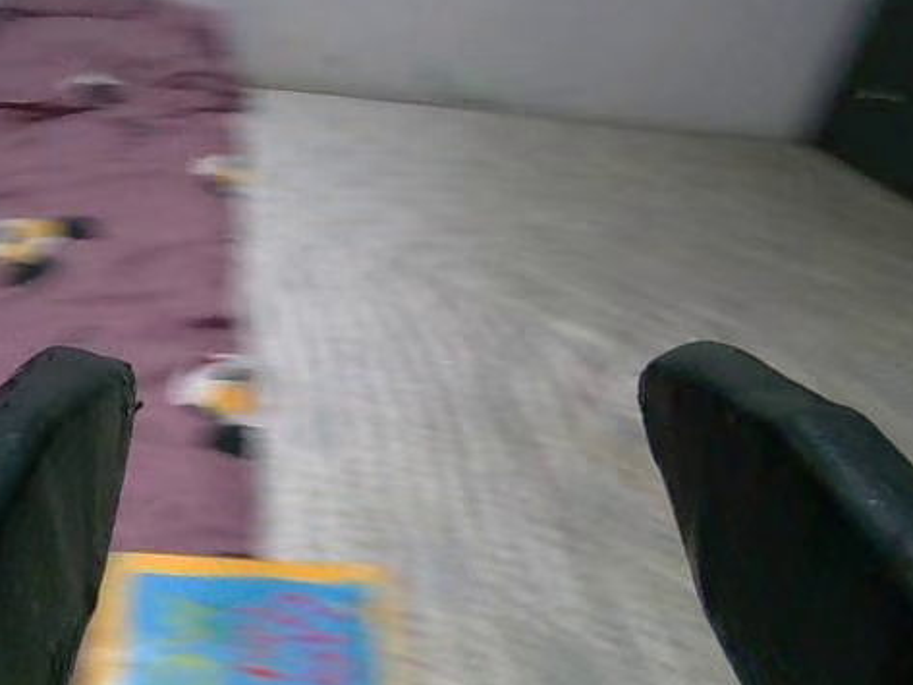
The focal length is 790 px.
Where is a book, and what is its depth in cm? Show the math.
Position in the image: (238, 676)
Edge pixels: (83, 673), (394, 673)
Size in pixels = 394 - 83 = 311 px
True size: about 18.4 cm
Distance from the camera = focal length * true size / size in pixels = 790 * 18.4 / 311 = 46.7 cm
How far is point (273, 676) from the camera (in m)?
0.469
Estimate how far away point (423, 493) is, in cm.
64.3
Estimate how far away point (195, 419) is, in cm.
65.0
